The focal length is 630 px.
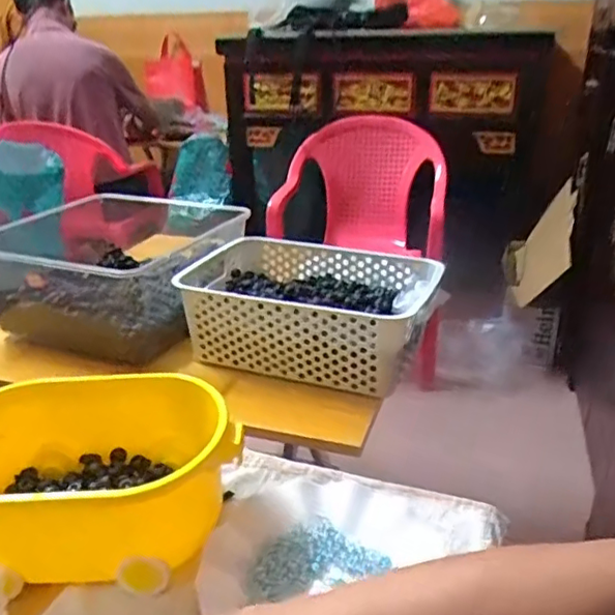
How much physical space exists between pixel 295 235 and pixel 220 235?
88.6cm

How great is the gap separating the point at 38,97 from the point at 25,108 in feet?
0.288

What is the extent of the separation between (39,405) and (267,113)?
151.9 centimetres

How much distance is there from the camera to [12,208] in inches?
60.91

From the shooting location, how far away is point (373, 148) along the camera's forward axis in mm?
2027

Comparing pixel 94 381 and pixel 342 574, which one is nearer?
pixel 342 574

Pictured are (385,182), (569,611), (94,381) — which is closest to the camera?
(569,611)

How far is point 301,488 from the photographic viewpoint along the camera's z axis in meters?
0.548

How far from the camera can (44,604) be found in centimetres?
47.6

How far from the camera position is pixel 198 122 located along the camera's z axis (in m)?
2.595

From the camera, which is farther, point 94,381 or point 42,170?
point 42,170

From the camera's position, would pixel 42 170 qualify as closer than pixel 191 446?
No

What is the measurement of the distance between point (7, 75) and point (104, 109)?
0.319 metres

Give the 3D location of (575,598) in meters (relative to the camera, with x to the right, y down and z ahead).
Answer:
(0.146, 0.160, 0.343)

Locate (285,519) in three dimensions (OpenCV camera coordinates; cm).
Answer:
(-1.9, 17.8, 52.5)

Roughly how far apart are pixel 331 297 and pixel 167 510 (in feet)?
1.182

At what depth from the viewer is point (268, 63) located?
178.0cm

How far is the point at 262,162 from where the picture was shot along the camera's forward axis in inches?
81.45

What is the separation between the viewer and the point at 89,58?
6.069 feet

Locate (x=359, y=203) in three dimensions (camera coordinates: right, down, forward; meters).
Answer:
(0.189, -0.375, 2.256)

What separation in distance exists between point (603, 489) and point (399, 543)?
69.4cm

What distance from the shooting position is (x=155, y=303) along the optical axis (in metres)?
0.823

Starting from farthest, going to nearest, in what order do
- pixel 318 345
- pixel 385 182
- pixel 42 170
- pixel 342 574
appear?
pixel 385 182 > pixel 42 170 > pixel 318 345 > pixel 342 574
